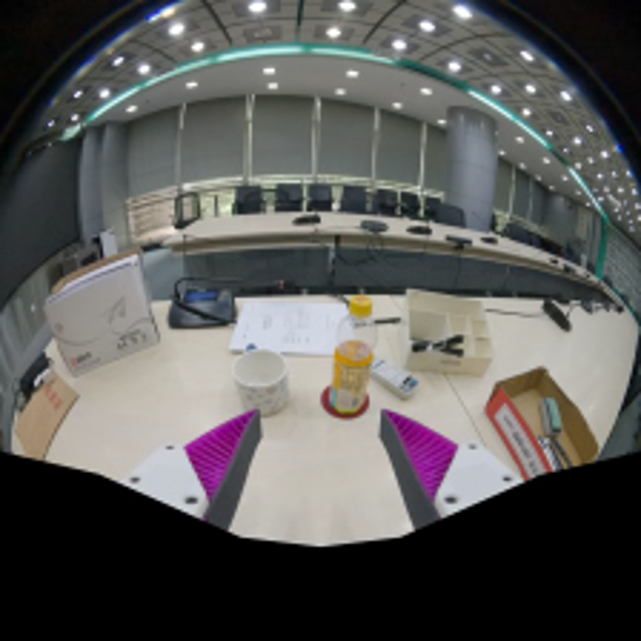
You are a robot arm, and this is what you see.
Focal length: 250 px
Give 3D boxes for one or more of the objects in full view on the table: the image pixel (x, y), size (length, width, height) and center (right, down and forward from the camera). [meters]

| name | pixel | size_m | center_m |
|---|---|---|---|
| white patterned mug | [261, 384] | [0.098, 0.091, 0.079] | [-0.105, 0.112, 0.422] |

